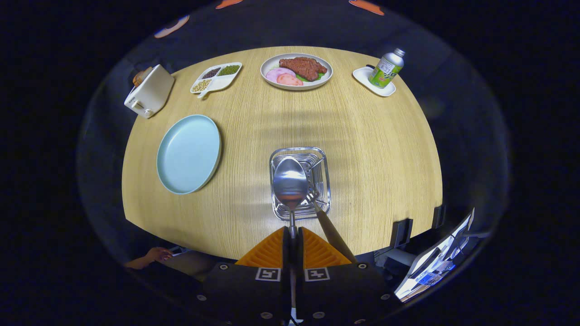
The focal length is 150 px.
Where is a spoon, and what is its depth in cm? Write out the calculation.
Position in the image: (291, 182)
Opposite edges: (278, 200), (307, 193)
Size in pixels = √((307 − 278)² + (200 − 193)²) = 30 px
Real size ≈ 3.0 cm
Distance = focal length × real size / size in pixels = 150 × 3.0 / 30 = 15.0 cm
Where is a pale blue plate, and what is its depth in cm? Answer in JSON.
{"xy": [190, 147], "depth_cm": 29.1}
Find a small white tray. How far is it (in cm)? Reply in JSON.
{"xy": [361, 74], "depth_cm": 33.9}
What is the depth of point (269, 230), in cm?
27.1
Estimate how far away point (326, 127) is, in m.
0.304
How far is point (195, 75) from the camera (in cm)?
36.4
